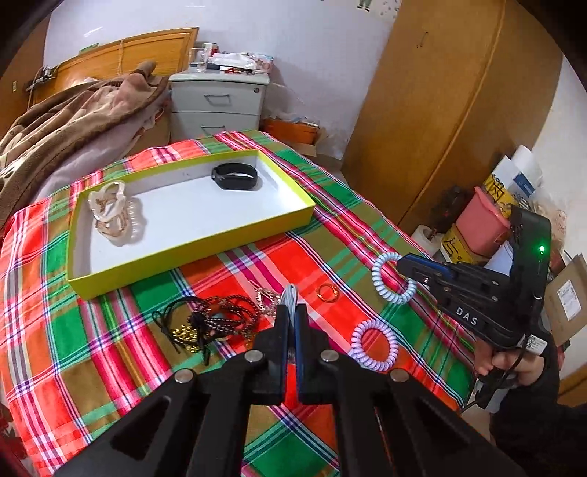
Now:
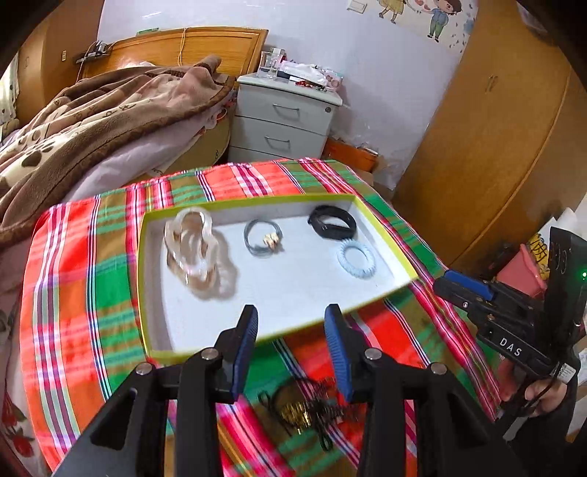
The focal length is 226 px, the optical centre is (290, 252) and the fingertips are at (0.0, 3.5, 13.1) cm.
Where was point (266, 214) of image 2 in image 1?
[175, 178]
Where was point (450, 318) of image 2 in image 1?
[374, 245]
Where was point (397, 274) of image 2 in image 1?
[293, 203]
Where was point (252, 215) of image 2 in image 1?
[163, 181]
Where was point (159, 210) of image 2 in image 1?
[89, 190]
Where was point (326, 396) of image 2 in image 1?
[209, 310]
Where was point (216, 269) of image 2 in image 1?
[129, 222]
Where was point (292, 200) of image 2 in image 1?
[198, 162]
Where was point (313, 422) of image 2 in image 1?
[197, 337]
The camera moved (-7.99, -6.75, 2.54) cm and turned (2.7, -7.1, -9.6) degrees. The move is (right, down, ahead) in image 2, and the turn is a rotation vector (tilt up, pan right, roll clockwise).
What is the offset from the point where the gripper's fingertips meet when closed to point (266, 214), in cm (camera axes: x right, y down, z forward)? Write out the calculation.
In image 1: (175, 178)
Lens distortion: too large to triangulate
Depth ≈ 27.1 cm
Right of the camera = (x - centre x) * depth / focal length = (266 - 290) * 27.1 / 226 = -2.9 cm
Down from the camera = (y - centre y) * depth / focal length = (214 - 252) * 27.1 / 226 = -4.6 cm
Offset = (right, down, depth) - fingertips = (-2.9, -4.6, 27.1) - (0.0, 3.5, 13.1) = (-2.9, -8.1, 14.0) cm
Between the fingers? no
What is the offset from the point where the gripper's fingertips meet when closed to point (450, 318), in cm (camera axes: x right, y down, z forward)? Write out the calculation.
In image 1: (374, 245)
Lens distortion: too large to triangulate
Depth ≈ 25.1 cm
Right of the camera ≈ 22.8 cm
Down from the camera ≈ 9.4 cm
Offset = (right, down, depth) - fingertips = (22.8, 9.4, 25.1) - (0.0, 3.5, 13.1) = (22.8, 5.9, 12.0) cm
Between the fingers? no
